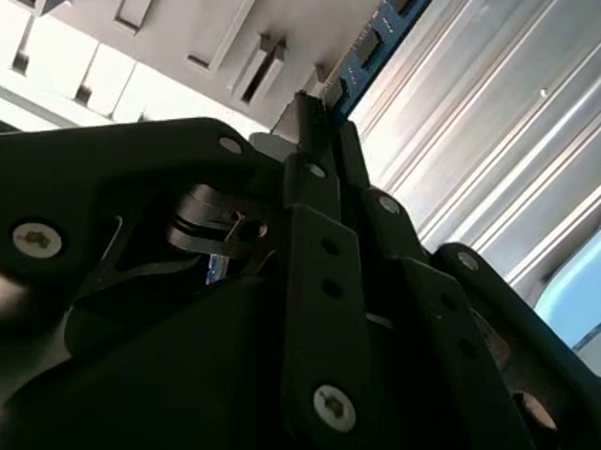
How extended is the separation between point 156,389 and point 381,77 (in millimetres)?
285

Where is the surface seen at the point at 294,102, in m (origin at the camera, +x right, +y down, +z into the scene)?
(-0.002, -0.036, 0.163)

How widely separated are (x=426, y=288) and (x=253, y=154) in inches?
1.97

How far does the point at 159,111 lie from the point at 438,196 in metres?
0.19

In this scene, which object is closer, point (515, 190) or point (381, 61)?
point (381, 61)

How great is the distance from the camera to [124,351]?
0.227 feet

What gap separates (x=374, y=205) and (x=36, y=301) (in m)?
0.08

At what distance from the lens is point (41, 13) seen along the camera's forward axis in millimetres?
258

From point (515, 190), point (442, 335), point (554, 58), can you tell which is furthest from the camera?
point (515, 190)

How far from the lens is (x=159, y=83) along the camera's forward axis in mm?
326

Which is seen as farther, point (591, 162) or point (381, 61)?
point (591, 162)

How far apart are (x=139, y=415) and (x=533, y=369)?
2.97 inches

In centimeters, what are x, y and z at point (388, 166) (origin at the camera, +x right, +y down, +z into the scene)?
(5.6, -3.7, 36.0)

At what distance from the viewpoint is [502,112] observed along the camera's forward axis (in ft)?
1.11

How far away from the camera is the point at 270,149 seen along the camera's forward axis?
0.455 ft

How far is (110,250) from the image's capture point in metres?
0.10

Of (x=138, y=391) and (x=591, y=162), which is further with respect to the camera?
(x=591, y=162)

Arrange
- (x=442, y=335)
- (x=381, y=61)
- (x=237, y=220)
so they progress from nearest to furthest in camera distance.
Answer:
(x=442, y=335) → (x=237, y=220) → (x=381, y=61)

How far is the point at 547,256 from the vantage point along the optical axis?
1.313 feet

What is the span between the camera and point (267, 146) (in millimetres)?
140

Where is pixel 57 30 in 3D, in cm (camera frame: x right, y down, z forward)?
(-13.9, -11.1, 30.7)

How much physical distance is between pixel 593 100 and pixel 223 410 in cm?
33.7

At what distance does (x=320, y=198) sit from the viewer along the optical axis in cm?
11.8
